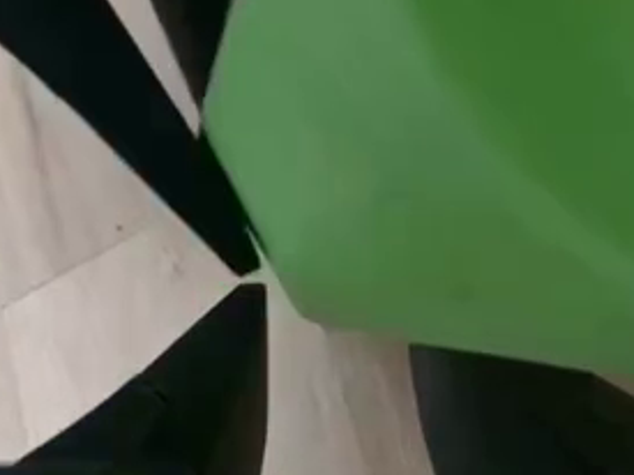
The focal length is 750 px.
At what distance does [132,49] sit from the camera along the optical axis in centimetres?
9.7

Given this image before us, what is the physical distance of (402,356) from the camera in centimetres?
11.5

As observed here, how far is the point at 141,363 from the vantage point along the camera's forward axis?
13.7 centimetres

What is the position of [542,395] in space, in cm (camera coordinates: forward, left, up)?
(7.3, -2.1, -1.5)

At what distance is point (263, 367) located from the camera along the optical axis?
0.089m

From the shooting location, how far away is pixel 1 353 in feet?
0.505

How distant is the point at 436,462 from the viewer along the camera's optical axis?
9.6 centimetres

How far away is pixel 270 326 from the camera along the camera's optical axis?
0.412ft

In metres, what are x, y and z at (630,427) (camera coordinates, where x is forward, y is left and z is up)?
(0.067, -0.027, -0.016)

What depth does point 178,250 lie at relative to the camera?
0.135 meters

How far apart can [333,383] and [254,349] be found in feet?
0.125

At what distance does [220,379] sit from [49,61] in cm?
4.7

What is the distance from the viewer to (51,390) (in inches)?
5.77

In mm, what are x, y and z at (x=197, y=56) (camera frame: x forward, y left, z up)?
(99, 16, 25)

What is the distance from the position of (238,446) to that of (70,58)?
5.3 centimetres
